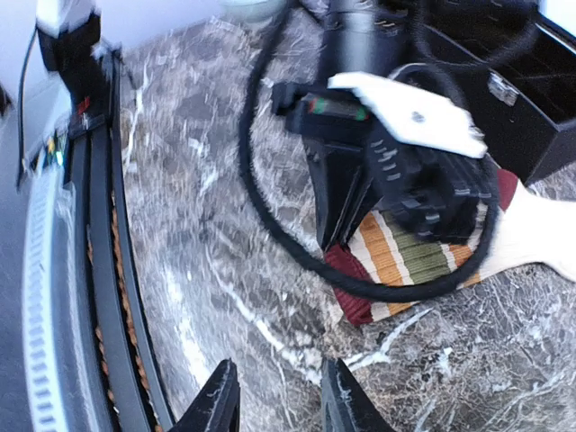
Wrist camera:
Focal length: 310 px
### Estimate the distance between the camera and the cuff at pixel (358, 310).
0.175 m

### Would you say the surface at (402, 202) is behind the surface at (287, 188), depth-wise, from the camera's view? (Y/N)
N

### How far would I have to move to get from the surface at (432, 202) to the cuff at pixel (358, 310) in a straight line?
0.110 m

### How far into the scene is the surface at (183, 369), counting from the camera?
0.177 m

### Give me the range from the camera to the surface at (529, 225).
0.203 m

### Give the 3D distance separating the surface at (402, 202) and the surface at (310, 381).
0.132 m

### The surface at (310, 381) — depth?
0.167 m

